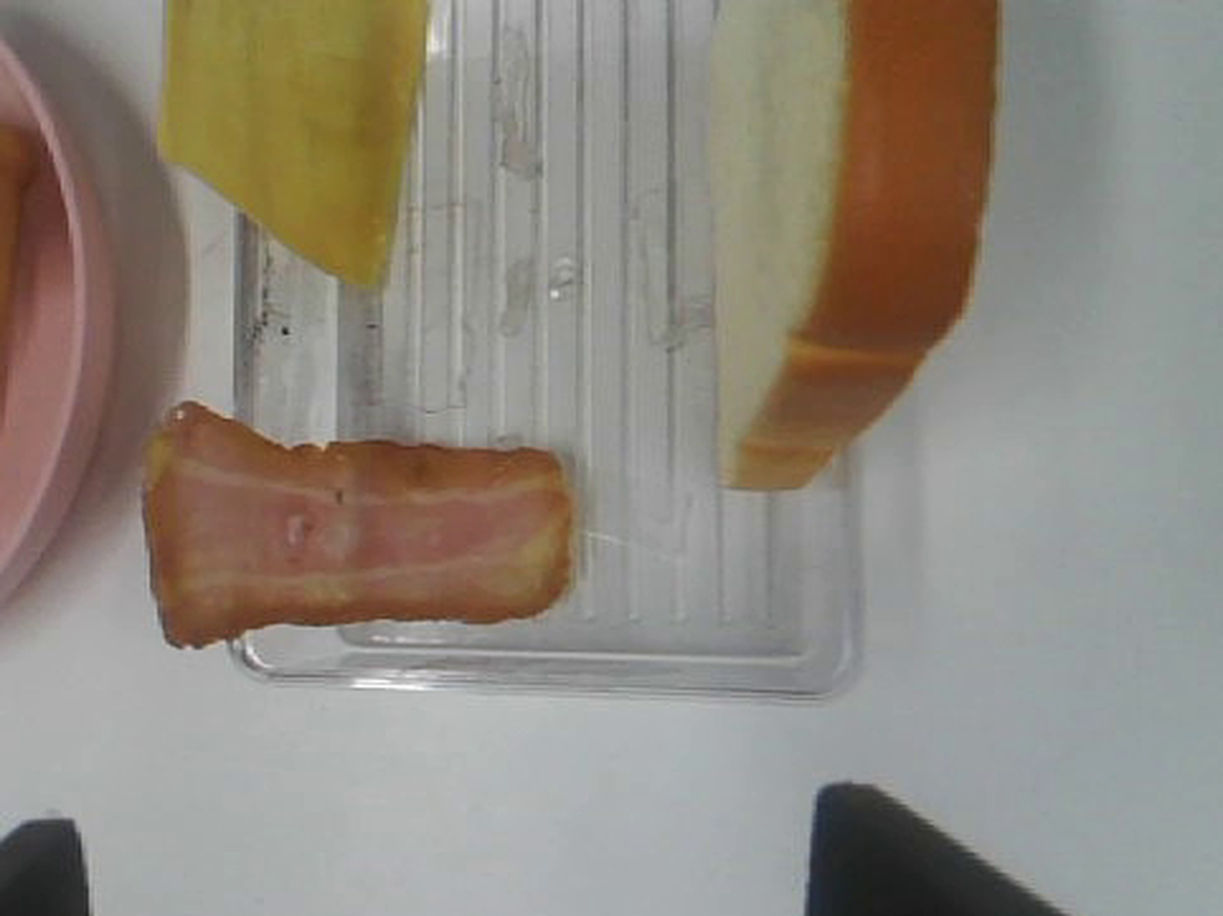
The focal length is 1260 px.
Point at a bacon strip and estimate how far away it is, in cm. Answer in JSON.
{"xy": [366, 531], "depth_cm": 30.4}
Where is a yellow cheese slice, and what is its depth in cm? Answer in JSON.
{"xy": [287, 95], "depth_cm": 28.0}
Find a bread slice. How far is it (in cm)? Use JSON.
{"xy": [851, 115], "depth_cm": 17.6}
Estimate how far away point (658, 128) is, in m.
0.32
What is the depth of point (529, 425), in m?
0.32
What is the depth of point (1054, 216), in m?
0.29
